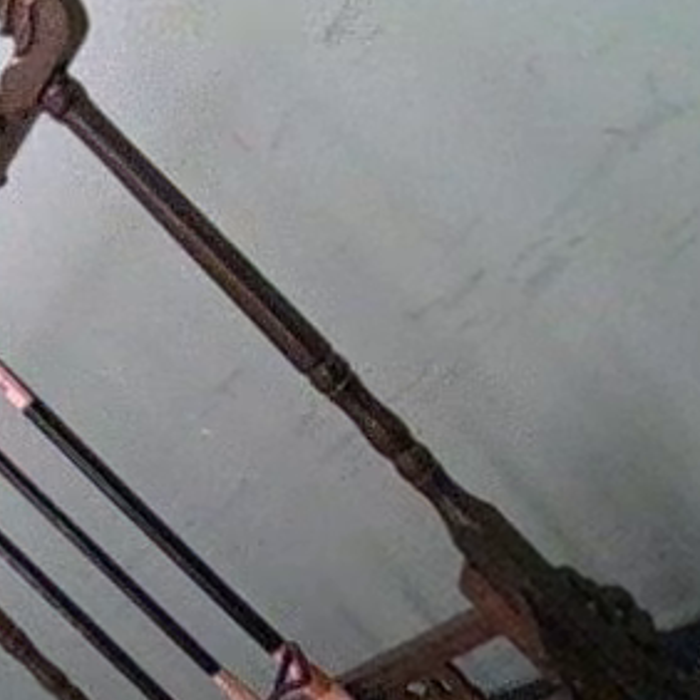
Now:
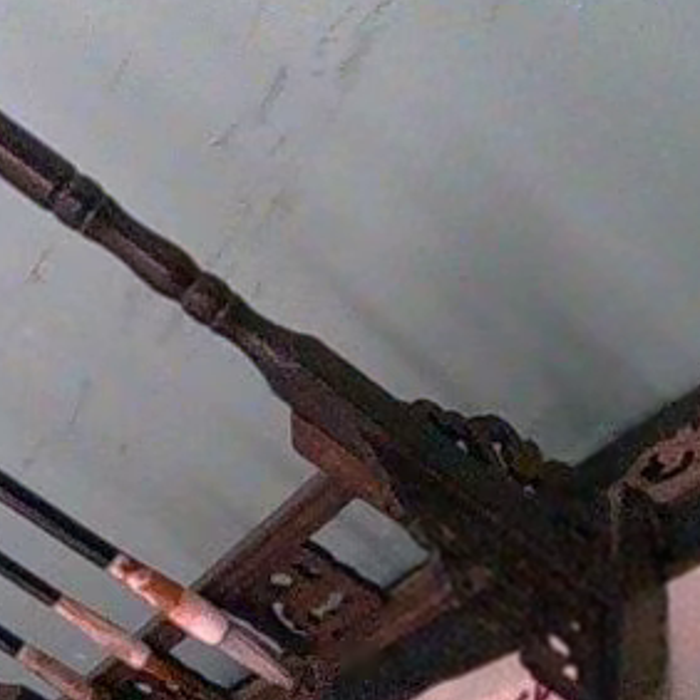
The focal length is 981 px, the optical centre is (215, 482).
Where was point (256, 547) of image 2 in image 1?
[403, 659]
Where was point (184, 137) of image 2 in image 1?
[385, 306]
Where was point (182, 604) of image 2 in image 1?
[328, 694]
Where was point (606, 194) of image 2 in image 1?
out of view
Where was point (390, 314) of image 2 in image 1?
[530, 475]
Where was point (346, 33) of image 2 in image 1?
[541, 255]
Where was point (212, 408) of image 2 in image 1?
[352, 523]
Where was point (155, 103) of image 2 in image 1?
[367, 276]
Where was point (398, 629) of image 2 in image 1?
out of view
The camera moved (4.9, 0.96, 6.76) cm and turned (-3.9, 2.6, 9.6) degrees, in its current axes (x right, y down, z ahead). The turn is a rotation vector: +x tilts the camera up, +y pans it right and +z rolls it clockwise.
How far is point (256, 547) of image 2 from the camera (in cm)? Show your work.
Same point in image 1: (403, 659)
Lens distortion: small
With the camera's turn undone = (403, 659) rotated by (3.9, -2.6, -9.6) degrees = (377, 560)
Disparity in x = 377 − 256 = 121 px
Pixels from centre = 377 − 215 = 162 px
Depth = (focal length × move right − pixels from centre × move ahead) ÷ disparity = (981 × 4.9 − 162 × 6.76) ÷ 121 = (4806.9 − 1095.12) ÷ 121 = 3711.78 ÷ 121 = 30.7 cm
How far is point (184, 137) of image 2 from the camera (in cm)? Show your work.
Same point in image 1: (385, 306)
Lens distortion: small
With the camera's turn undone = (385, 306) rotated by (3.9, -2.6, -9.6) degrees = (304, 215)
Disparity in x = 304 − 184 = 120 px
Pixels from centre = 304 − 215 = 89 px
Depth = (focal length × move right − pixels from centre × move ahead) ÷ disparity = (981 × 4.9 − 89 × 6.76) ÷ 120 = (4806.9 − 601.64) ÷ 120 = 4205.26 ÷ 120 = 35.0 cm
